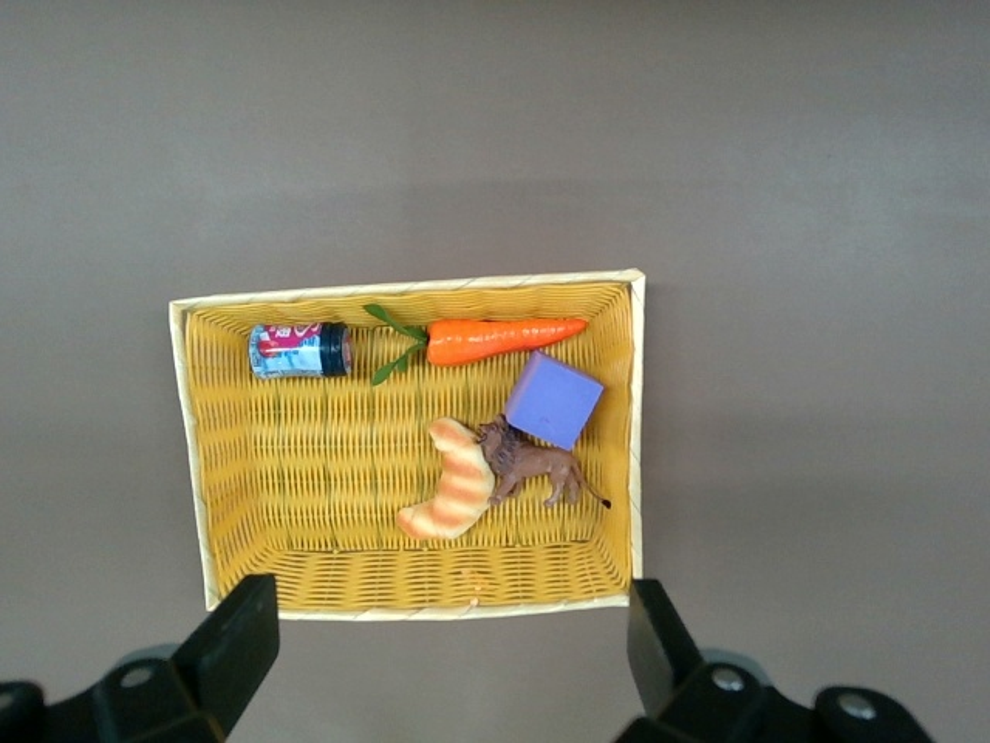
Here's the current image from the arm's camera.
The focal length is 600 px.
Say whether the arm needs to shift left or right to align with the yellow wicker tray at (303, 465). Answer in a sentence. The yellow wicker tray at (303, 465) is positioned to the gripper's left.
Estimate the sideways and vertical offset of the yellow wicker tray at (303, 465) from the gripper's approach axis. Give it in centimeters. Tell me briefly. Go 17.1 cm to the left and 7.4 cm down.
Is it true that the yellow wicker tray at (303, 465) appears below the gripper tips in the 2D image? No.
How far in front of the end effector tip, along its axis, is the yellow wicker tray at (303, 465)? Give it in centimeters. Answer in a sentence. Along where the gripper points, the separation between its tips and the yellow wicker tray at (303, 465) is 40.1 cm.
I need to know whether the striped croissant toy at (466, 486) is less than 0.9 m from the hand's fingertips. Yes.
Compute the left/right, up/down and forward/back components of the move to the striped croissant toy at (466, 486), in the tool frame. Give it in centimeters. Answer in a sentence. It's 1.5 cm to the left, 8.5 cm down and 36.8 cm forward in the gripper's frame.
